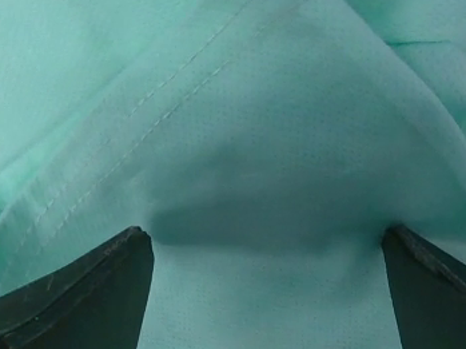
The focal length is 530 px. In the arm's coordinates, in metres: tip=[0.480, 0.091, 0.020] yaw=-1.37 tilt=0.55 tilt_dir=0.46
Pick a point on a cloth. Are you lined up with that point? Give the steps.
Cloth: pixel (87, 46)
Spot straight below the gripper: (267, 235)
Offset right in the image ≈ -0.048 m
Offset up in the image ≈ 0.053 m
Image right, in the arm's axes = (cos(yaw), sin(yaw)) = (cos(-1.37), sin(-1.37)) = (0.199, -0.980)
Image up, in the arm's axes = (-sin(yaw), cos(yaw)) = (0.980, 0.199)
Move = offset right * image right + offset up * image up = -0.048 * (0.199, -0.980) + 0.053 * (0.980, 0.199) = (0.042, 0.058) m
Goal = tip + move = (0.480, 0.091) + (0.042, 0.058) = (0.522, 0.149) m
Length of the move = sqrt(0.042^2 + 0.058^2) = 0.072 m
Lined up (within 0.02 m)? 0.072 >= 0.02, so no
